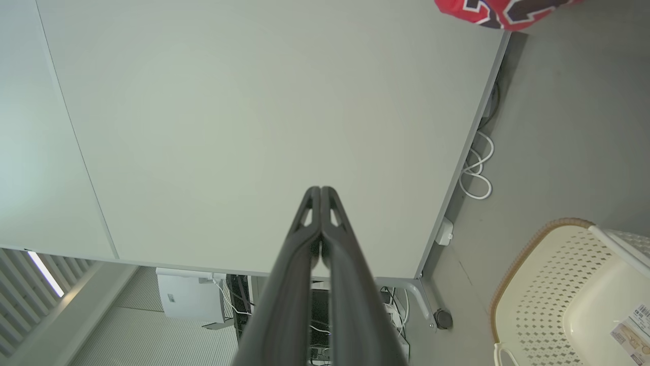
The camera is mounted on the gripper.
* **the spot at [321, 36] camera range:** 59 centimeters.
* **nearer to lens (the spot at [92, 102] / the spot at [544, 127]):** The spot at [544, 127].
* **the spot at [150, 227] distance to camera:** 88 centimeters.
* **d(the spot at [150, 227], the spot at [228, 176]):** 38 centimeters.
